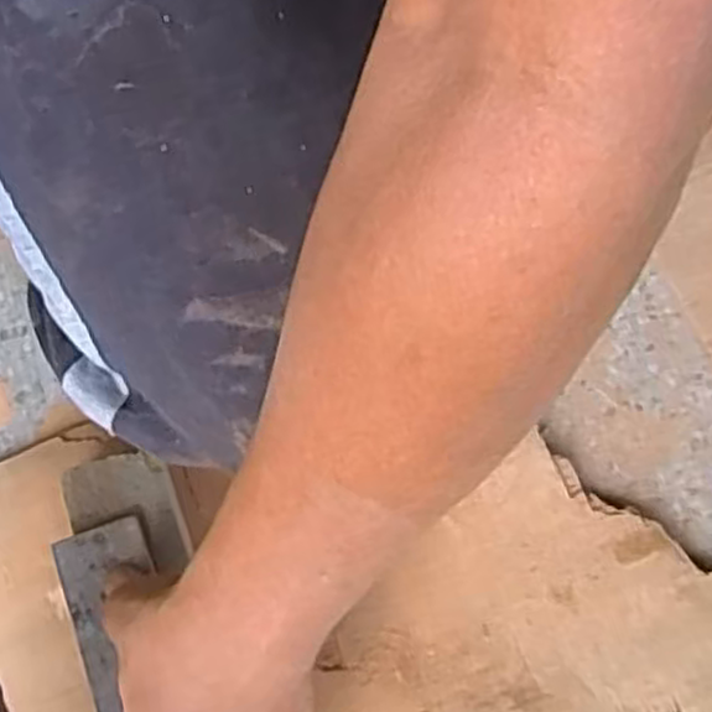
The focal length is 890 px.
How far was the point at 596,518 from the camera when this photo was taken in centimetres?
54.6

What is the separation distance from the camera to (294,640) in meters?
0.321

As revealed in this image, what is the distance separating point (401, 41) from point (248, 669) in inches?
9.30

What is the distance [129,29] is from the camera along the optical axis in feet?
0.946

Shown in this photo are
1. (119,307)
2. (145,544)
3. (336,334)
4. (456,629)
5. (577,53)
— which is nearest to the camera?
(577,53)

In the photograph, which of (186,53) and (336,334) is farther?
(186,53)

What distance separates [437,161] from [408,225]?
16mm

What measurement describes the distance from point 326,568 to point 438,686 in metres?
0.272

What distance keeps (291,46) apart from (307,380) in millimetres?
129

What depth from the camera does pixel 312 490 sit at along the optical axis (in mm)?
256

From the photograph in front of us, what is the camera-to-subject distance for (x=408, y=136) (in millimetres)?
194

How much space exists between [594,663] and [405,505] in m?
0.331

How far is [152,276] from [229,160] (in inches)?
1.98

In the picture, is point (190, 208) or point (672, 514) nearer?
point (190, 208)

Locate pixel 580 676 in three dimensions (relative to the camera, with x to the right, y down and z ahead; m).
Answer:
(0.126, 0.181, 0.534)

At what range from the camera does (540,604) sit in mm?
538

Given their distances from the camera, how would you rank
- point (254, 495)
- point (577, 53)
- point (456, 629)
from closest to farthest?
point (577, 53), point (254, 495), point (456, 629)

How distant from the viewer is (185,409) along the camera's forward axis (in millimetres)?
334

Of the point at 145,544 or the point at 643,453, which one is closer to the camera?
the point at 145,544

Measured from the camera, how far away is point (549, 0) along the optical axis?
0.156m

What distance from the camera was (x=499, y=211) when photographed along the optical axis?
0.179 metres

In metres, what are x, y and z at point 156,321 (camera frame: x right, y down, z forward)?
(-0.072, -0.012, 0.316)

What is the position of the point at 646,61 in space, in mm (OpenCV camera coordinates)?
(51, -52, 159)
